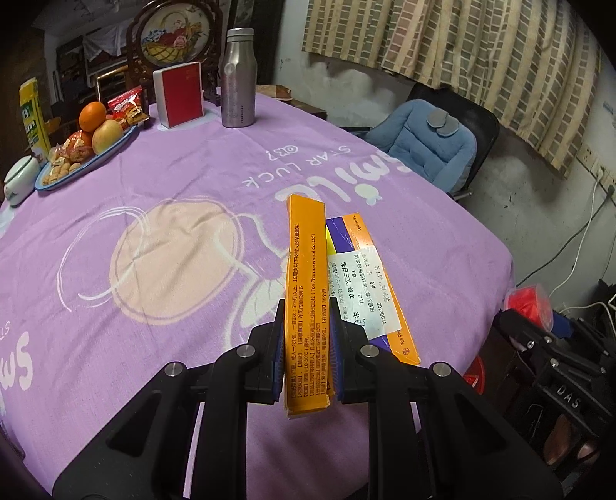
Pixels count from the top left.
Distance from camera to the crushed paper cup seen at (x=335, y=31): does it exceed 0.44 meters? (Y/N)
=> I can't see the crushed paper cup here.
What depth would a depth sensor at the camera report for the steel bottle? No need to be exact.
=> 0.35 meters
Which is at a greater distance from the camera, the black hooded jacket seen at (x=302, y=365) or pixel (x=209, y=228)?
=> The camera can't see the black hooded jacket from here.
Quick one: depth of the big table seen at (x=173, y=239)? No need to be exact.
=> 0.22 meters
